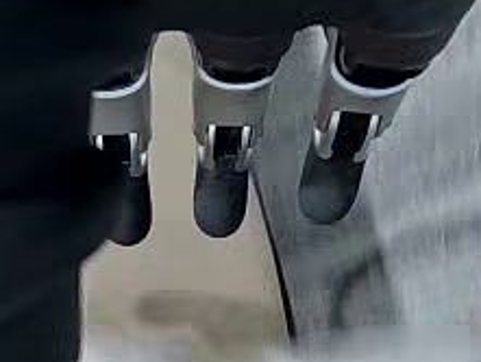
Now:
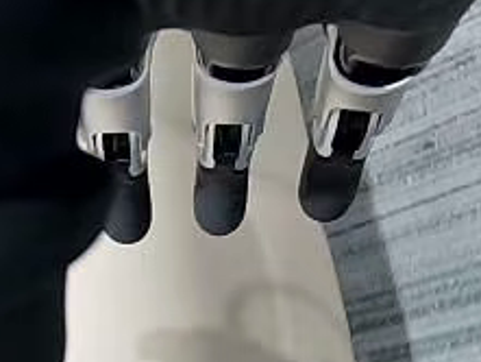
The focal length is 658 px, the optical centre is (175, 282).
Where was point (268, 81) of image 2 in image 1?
on the gripper
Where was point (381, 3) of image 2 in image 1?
on the gripper
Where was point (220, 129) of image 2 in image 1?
on the gripper
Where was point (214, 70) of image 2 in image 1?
on the gripper
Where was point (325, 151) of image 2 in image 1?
on the gripper
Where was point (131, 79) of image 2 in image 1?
on the gripper
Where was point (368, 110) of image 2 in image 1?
on the gripper
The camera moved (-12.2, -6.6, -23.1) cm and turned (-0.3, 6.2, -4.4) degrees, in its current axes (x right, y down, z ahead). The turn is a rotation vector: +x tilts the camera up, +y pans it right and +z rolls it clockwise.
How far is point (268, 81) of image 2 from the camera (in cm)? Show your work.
Match in image 1: it moves with the camera, so can't triangulate
Depth ≈ 15.2 cm
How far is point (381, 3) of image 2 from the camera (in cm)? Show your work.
Match in image 1: it moves with the camera, so can't triangulate
Depth ≈ 8.5 cm
